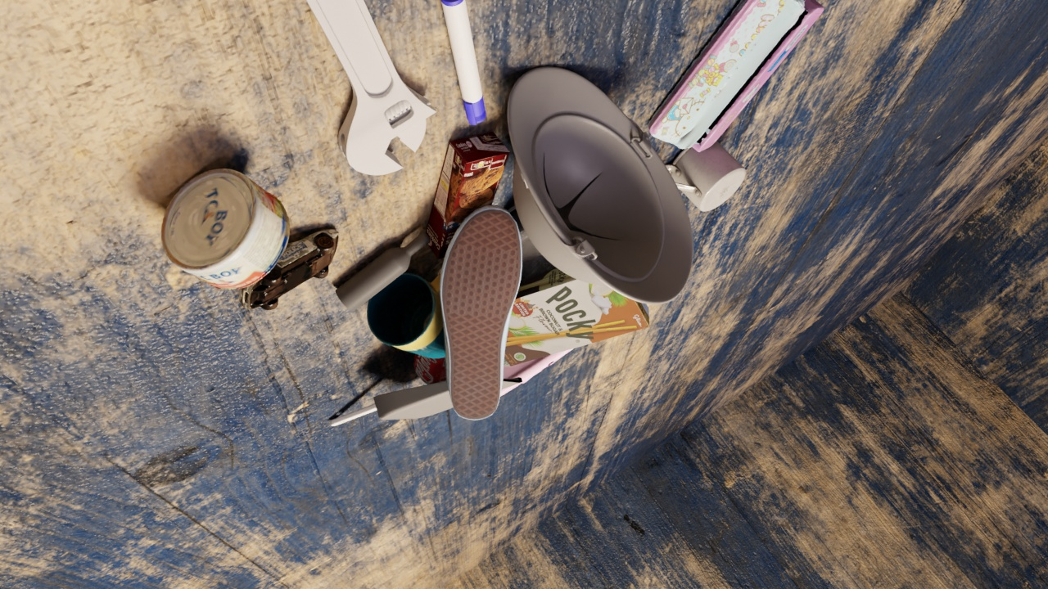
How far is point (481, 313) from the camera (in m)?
0.788
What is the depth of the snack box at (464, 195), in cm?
77.4
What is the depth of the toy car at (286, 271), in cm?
69.7
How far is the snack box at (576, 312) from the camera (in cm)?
89.5
